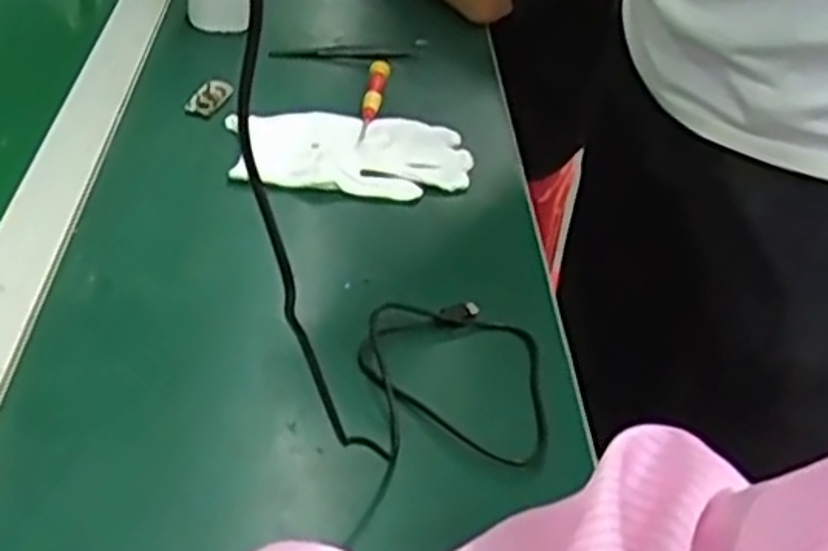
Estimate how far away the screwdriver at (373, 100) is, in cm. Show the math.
Edge pixels: (382, 59), (361, 141)
Physical size across the view ≈ 6.3 cm
Size in pixels = √((382 - 361)² + (141 - 59)²) = 85 px
Focal length ≈ 970 px
Distance from the camera = focal length · physical size / size in pixels = 970 · 6.3 / 85 = 71.9 cm
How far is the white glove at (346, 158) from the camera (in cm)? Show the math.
Edge pixels: (250, 139), (473, 164)
Physical size across the view ≈ 16.0 cm
Size in pixels = √((473 - 250)² + (164 - 139)²) = 224 px
Distance from the camera = focal length · physical size / size in pixels = 970 · 16.0 / 224 = 69.3 cm
